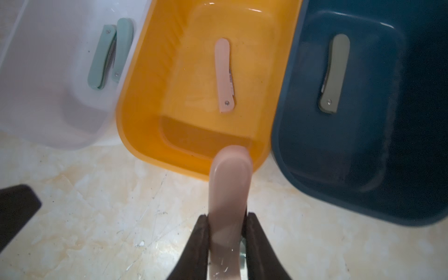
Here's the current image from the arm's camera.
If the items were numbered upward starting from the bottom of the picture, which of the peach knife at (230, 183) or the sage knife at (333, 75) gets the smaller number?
The peach knife.
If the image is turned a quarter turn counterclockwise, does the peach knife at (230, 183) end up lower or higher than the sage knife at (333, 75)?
Lower.
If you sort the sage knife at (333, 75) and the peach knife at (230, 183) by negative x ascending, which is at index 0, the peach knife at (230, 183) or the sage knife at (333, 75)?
The sage knife.
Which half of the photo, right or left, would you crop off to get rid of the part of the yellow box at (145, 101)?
Left.
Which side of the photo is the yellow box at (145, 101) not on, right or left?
Right.
